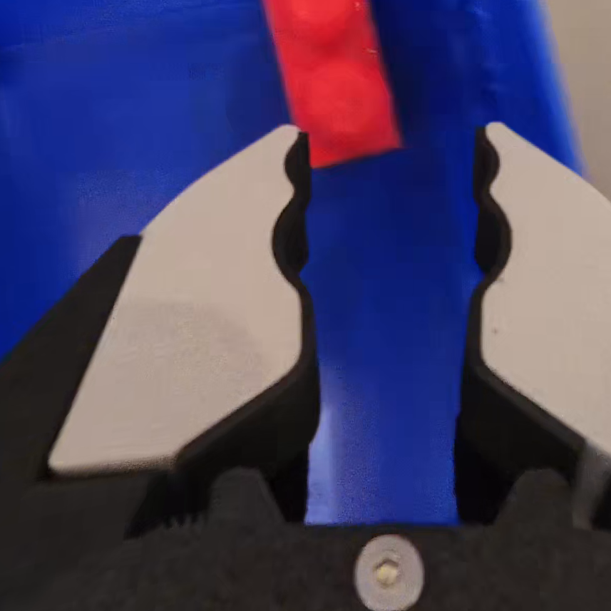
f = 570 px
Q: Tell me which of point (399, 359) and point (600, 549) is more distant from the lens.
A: point (399, 359)
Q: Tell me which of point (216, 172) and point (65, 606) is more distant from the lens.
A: point (216, 172)
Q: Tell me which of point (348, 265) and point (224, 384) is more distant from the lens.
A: point (348, 265)
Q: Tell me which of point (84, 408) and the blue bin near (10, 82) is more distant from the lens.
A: the blue bin near (10, 82)
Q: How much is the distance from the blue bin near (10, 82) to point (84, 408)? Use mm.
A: 204 millimetres
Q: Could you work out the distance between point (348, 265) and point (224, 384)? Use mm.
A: 172 millimetres
